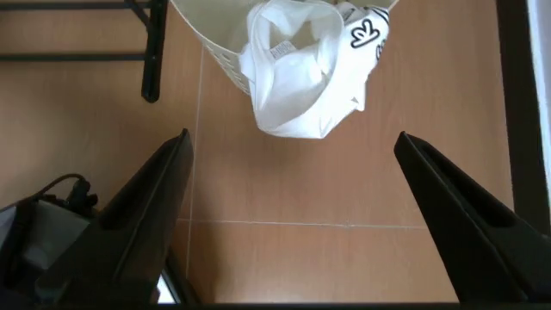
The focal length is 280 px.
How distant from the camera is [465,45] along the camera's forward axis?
748mm

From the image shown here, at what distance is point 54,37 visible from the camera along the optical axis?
0.83 meters

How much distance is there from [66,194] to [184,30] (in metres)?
0.55

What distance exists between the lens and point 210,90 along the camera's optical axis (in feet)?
2.55

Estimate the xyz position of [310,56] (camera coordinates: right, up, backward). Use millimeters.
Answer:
(51, 144, -397)

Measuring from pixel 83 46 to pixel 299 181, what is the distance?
74.8cm

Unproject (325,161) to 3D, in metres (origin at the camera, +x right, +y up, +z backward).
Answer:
(0.129, -0.011, -0.721)

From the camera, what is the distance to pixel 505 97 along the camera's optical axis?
711mm

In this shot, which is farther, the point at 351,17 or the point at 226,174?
the point at 226,174

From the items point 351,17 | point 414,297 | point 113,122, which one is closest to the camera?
point 351,17

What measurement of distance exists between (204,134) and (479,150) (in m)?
0.71

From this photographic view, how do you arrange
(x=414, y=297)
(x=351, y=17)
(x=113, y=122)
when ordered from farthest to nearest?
(x=113, y=122), (x=414, y=297), (x=351, y=17)

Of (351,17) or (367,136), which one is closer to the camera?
(351,17)

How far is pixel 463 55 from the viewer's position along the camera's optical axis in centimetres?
74.2

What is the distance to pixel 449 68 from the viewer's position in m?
0.74

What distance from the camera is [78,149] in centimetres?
77.0

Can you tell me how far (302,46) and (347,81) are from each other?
0.351ft

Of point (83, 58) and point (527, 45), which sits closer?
point (527, 45)

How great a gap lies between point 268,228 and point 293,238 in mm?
66

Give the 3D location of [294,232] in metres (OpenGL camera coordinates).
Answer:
(0.048, -0.184, -0.692)

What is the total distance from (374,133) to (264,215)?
1.153 feet

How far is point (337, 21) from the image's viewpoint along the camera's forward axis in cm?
38.3

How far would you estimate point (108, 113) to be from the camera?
783 mm
